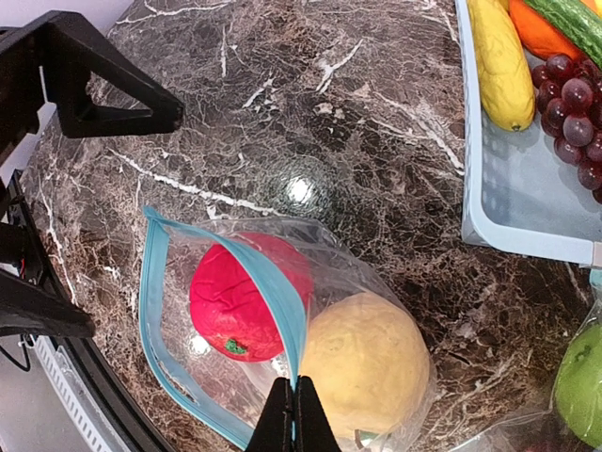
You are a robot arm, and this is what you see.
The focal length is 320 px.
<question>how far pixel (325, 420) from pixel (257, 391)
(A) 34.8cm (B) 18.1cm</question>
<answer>(B) 18.1cm</answer>
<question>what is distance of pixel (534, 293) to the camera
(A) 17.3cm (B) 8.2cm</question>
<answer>(A) 17.3cm</answer>
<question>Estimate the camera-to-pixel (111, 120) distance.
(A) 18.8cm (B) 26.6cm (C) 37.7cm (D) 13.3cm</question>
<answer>(D) 13.3cm</answer>
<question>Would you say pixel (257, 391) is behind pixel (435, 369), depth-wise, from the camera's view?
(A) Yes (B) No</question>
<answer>(A) Yes</answer>
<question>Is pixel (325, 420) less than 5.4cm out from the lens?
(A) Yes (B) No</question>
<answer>(B) No</answer>
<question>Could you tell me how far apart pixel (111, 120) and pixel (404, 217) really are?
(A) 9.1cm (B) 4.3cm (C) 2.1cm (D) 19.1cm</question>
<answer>(D) 19.1cm</answer>
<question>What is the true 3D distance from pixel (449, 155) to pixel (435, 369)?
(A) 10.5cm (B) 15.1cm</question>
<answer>(B) 15.1cm</answer>
